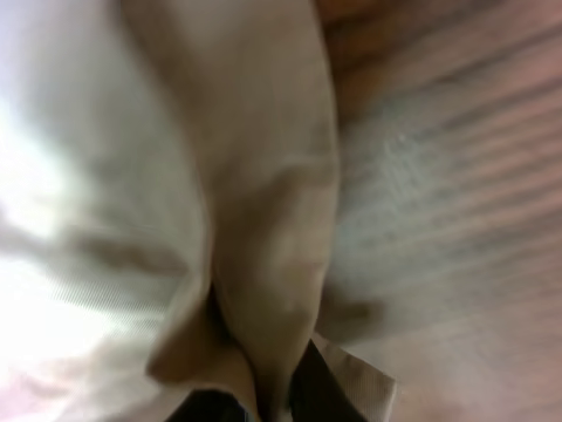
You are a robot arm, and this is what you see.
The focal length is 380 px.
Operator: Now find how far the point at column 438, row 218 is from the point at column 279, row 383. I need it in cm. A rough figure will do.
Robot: Close to 5 cm.
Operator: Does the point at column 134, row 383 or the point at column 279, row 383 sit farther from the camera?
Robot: the point at column 134, row 383
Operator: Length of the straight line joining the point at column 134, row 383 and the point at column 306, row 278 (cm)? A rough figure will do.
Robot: roughly 7 cm
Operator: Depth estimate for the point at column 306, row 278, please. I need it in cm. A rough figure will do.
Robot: I'd say 9 cm.
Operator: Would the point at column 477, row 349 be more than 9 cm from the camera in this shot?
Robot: Yes
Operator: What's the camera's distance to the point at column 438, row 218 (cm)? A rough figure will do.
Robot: About 9 cm from the camera.
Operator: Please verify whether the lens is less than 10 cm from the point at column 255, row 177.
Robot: Yes
